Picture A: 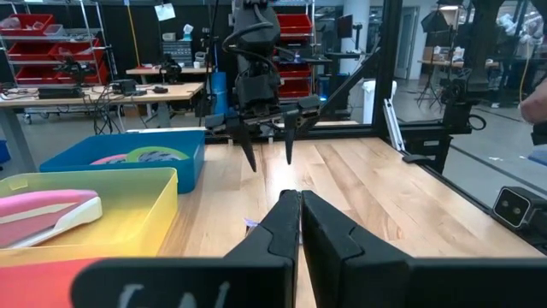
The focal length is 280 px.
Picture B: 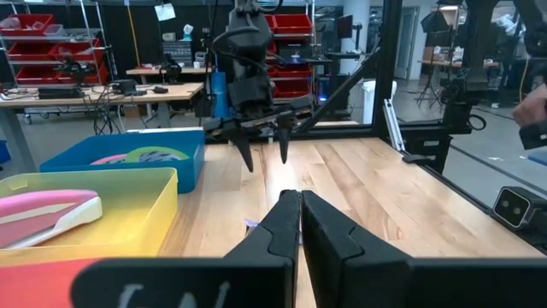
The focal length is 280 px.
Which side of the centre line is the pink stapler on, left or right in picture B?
left
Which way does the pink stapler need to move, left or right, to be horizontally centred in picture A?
right
